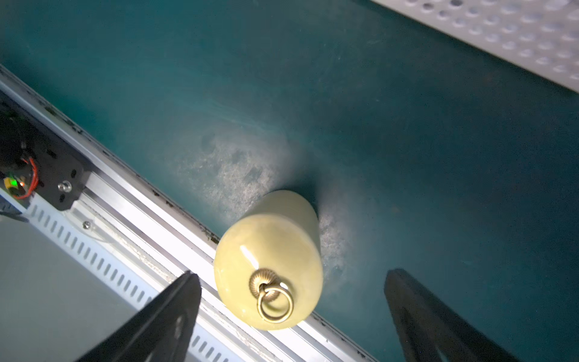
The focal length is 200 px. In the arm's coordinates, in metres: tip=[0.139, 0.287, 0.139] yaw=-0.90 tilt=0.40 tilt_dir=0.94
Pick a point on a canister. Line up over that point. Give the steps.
Canister: at (269, 251)
Going straight down, the gripper lands at: (296, 249)
Offset right in the picture ~ -0.018 m
Offset up in the picture ~ -0.001 m
Picture right, in the arm's axes = (cos(yaw), sin(yaw)) = (cos(-0.90), sin(-0.90)) = (0.622, -0.783)
Picture up, in the arm's axes = (-sin(yaw), cos(yaw)) = (0.783, 0.622)
Move = offset right * picture right + offset up * picture up = -0.018 * (0.622, -0.783) + (-0.001) * (0.783, 0.622) = (-0.012, 0.013) m
Target = tip + move = (0.139, 0.287) + (-0.012, 0.013) = (0.127, 0.300) m
Length of the move = sqrt((-0.012)**2 + 0.013**2) = 0.018 m
Lined up before moving (within 0.02 m)? 0.018 < 0.02, so yes
